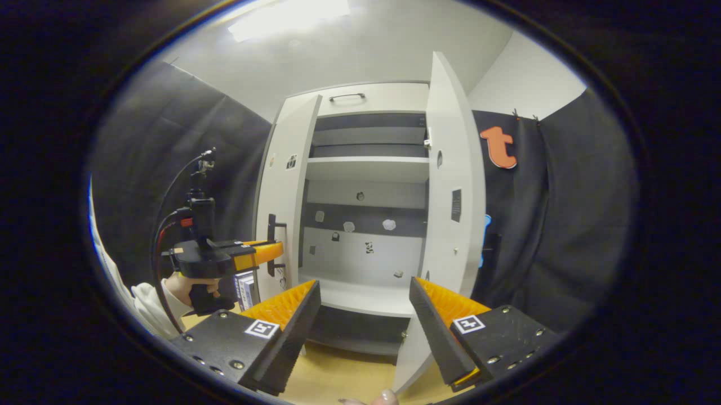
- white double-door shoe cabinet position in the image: (x=366, y=102)
